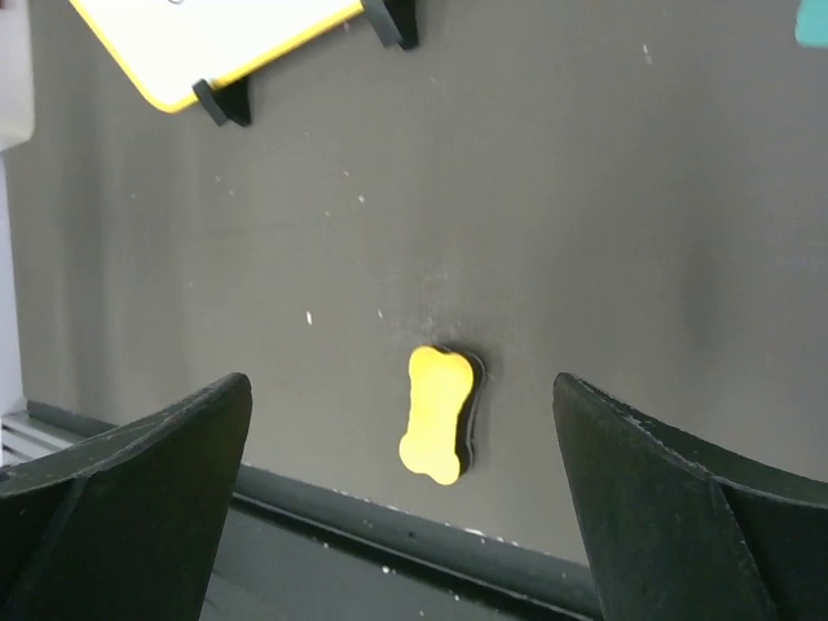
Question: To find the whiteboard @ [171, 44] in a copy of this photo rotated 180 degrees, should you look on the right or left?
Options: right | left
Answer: right

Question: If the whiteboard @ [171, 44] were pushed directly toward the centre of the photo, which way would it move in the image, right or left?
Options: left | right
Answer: right

